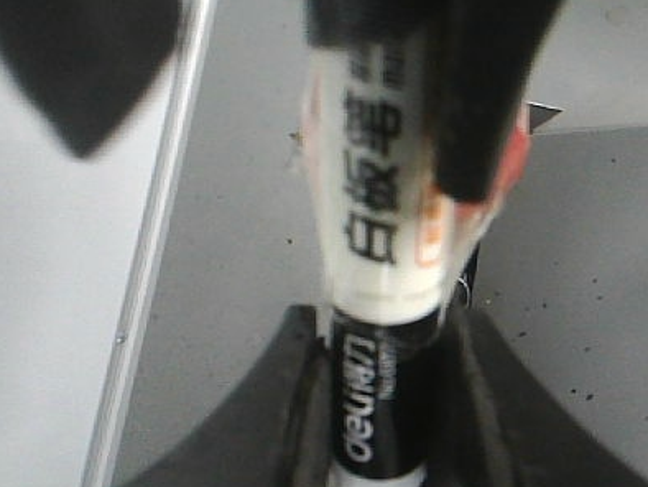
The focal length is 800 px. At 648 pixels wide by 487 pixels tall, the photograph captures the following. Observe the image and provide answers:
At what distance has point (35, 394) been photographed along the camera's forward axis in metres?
0.344

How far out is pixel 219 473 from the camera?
0.242 ft

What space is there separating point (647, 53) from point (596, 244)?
2.028 ft

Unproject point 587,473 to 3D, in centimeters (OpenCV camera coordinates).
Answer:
(2.4, 2.1, 7.5)

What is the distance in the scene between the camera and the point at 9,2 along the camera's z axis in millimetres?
71

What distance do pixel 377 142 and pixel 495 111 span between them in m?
0.017

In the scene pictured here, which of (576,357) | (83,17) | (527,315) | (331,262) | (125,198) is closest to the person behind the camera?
(83,17)

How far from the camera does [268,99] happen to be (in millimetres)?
1096

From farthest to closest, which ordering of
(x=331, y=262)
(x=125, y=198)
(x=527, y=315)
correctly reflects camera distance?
(x=527, y=315) → (x=125, y=198) → (x=331, y=262)

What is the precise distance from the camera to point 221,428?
83mm

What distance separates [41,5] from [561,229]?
733 mm

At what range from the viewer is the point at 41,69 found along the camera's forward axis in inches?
3.06

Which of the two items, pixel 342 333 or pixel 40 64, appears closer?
pixel 40 64

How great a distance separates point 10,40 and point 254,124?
1.026 metres

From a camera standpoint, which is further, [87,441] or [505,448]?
[87,441]

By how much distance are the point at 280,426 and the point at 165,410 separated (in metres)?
0.986

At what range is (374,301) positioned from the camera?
0.097 meters

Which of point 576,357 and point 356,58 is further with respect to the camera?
point 576,357

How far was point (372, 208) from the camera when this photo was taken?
89 millimetres

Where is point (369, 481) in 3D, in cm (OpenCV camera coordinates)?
(0.6, 3.3, 11.4)

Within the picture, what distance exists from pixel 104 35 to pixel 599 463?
0.063 meters

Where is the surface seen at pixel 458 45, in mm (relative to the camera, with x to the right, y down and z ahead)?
(11, -16, 62)

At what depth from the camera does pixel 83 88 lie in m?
0.083
